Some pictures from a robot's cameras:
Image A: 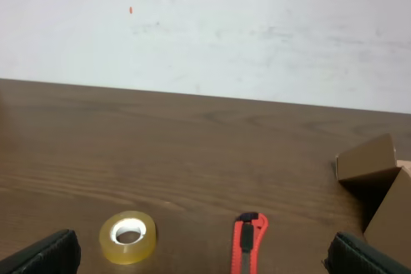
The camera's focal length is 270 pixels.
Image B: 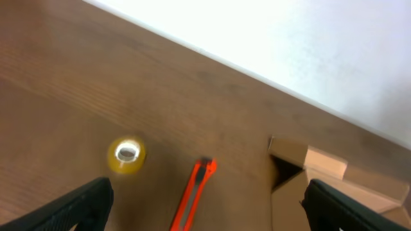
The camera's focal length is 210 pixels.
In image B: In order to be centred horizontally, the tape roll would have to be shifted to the right.
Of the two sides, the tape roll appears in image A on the left.
